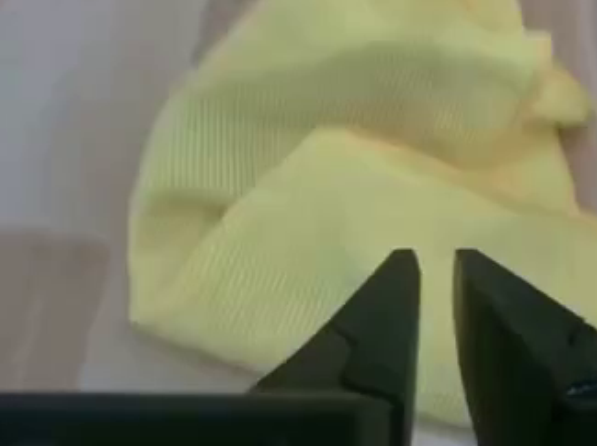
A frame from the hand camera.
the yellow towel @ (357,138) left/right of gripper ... left
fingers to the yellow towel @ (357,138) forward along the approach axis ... 0.10 meters
